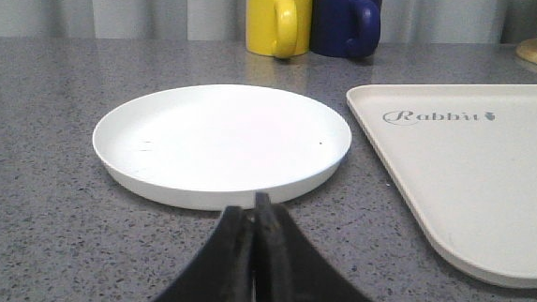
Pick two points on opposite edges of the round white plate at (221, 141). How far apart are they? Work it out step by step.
Real span ≈ 17.1 cm
Edges: (93, 147), (350, 147)
Span in pixels = 350 - 93 = 257 px
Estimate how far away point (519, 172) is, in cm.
31.1
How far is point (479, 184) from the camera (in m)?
0.297
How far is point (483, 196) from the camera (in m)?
0.284
